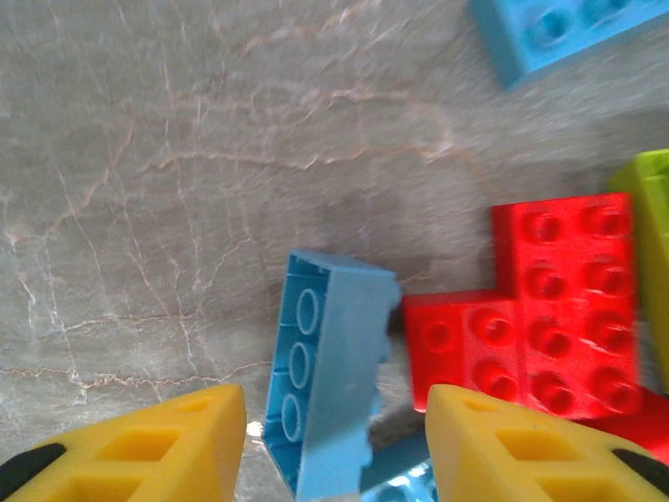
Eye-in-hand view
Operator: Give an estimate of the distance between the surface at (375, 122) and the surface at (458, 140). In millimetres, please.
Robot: 27
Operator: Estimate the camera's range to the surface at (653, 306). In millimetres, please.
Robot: 112
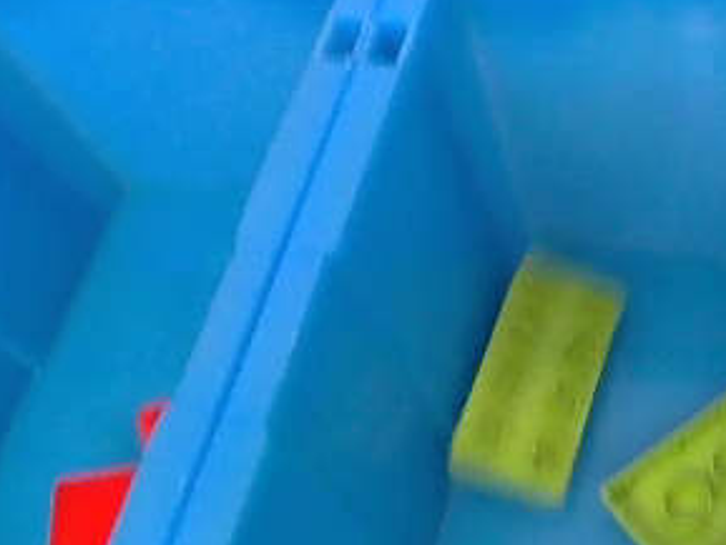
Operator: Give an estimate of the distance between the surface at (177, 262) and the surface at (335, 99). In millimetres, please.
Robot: 150
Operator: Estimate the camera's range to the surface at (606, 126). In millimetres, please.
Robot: 248
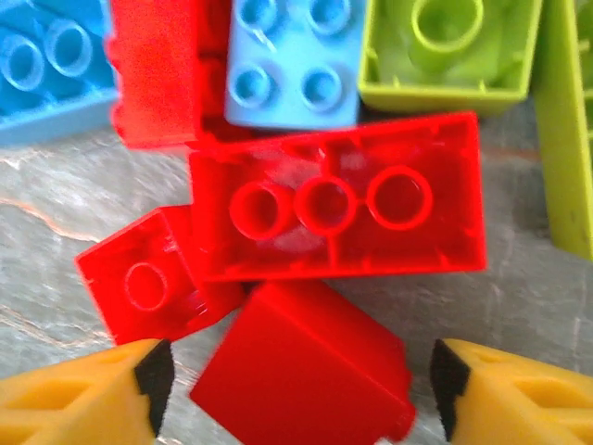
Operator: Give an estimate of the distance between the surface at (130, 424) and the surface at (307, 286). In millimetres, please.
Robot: 48
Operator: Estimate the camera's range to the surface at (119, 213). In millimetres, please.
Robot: 120
